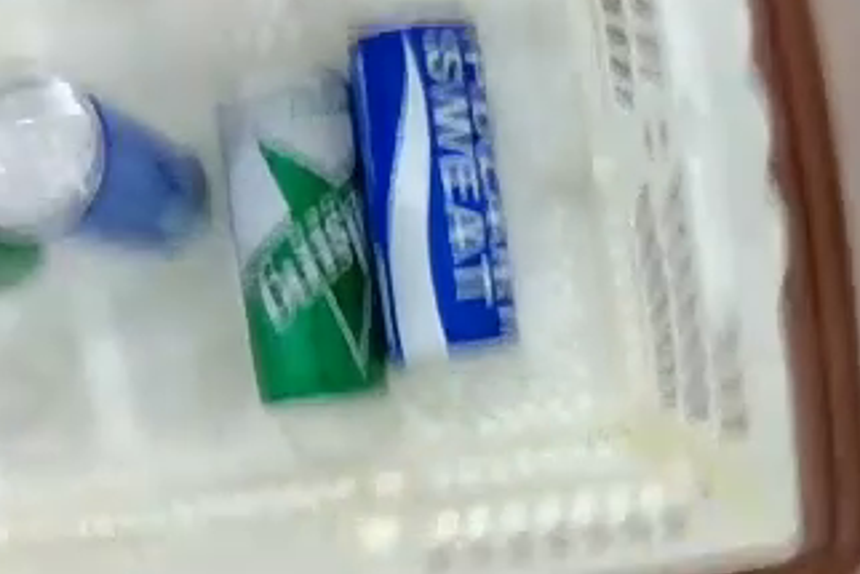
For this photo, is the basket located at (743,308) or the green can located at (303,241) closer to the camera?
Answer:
the basket
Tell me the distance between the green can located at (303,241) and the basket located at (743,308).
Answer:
roughly 17.4 cm
